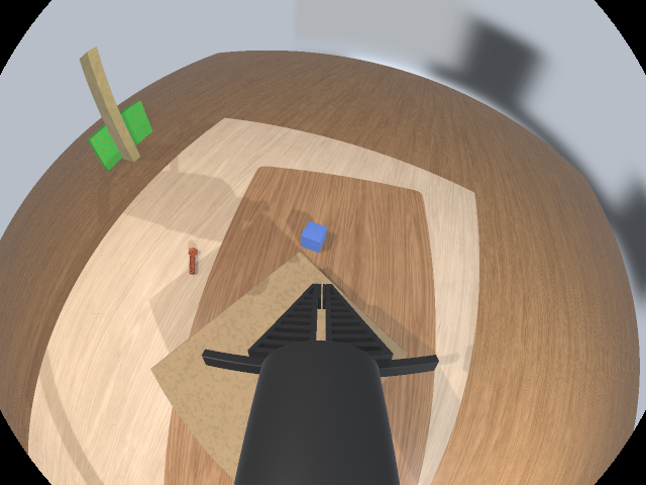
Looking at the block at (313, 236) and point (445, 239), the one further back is point (445, 239).
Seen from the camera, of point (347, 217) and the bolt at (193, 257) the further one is point (347, 217).
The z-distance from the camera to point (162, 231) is 28.8 cm.
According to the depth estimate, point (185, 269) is 26.0 cm from the camera.
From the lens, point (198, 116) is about 168.4 cm away.
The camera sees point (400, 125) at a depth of 171.6 cm.
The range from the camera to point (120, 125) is 104.5 cm.
